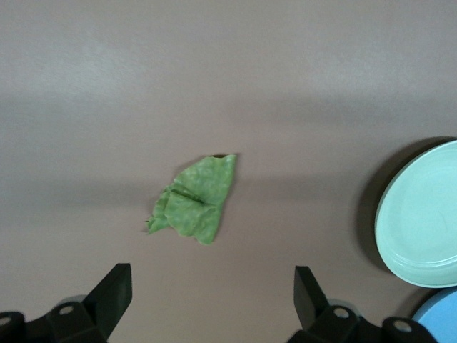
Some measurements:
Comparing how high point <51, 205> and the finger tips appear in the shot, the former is higher.
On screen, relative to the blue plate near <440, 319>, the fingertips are higher.
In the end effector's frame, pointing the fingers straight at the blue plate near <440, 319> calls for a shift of 12.2 in to the right and 6.5 in down.
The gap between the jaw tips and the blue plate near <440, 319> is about 16.2 in.
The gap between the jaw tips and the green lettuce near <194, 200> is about 6.6 in.
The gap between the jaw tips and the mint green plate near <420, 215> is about 12.1 in.
